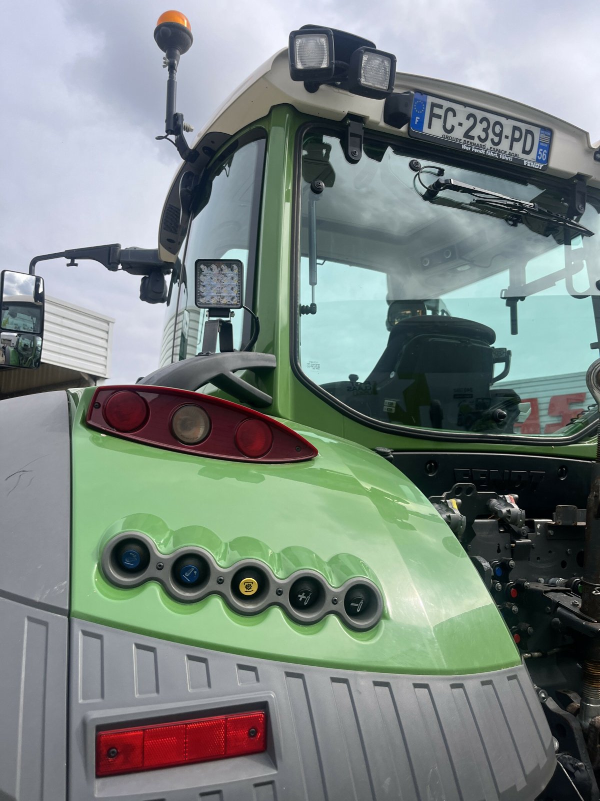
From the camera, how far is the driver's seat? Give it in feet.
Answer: 7.6
